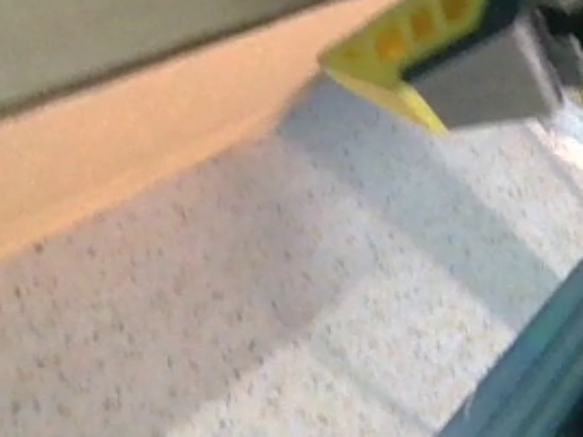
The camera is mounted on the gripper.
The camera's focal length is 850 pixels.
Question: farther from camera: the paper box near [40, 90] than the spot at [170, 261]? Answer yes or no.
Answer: no

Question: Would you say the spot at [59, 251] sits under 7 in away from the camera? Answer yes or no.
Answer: no

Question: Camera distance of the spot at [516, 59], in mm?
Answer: Roughly 211 mm from the viewpoint.

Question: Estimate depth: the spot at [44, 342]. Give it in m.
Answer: Roughly 0.368 m.

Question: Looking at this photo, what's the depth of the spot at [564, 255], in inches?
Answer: It's about 23.2 in away.

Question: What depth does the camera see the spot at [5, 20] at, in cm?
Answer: Around 22.7 cm.

